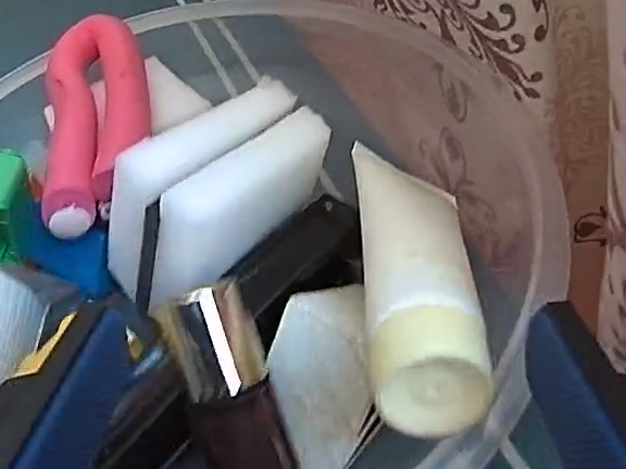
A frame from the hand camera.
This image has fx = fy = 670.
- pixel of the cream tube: column 417, row 298
